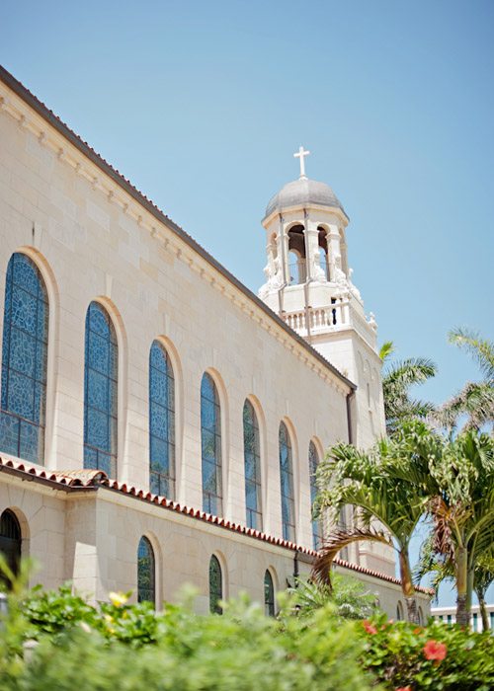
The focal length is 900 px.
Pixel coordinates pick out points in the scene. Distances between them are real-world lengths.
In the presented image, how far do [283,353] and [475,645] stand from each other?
18358mm

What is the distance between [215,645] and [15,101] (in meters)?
12.6

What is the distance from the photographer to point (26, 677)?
4277mm

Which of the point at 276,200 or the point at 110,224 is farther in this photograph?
the point at 276,200

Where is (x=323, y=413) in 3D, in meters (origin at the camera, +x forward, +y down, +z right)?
(29.47, 2.22, 2.51)

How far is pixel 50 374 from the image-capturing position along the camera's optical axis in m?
15.9

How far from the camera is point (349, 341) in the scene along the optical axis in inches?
1325

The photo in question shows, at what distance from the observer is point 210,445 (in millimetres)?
21719

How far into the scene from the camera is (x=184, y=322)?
827 inches

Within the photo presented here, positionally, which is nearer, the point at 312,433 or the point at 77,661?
the point at 77,661

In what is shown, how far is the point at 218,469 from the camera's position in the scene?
71.8 ft

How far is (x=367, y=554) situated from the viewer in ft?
99.9

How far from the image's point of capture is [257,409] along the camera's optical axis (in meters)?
24.6

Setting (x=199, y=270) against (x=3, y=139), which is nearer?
(x=3, y=139)

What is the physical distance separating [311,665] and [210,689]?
0.81m

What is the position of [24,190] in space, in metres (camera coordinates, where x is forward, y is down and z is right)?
(16.03, -2.77, -3.97)

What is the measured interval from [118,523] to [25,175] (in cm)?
645

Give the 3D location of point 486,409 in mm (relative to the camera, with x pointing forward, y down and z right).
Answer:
(38969, 2758, 10370)

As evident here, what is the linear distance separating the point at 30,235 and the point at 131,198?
383cm

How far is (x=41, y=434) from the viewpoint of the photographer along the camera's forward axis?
15.5 metres

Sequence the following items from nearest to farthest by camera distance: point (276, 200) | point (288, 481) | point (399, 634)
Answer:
point (399, 634), point (288, 481), point (276, 200)

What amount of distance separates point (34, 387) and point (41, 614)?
9180 mm

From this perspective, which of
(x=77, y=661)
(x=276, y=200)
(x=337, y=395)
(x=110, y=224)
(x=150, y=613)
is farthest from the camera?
(x=276, y=200)
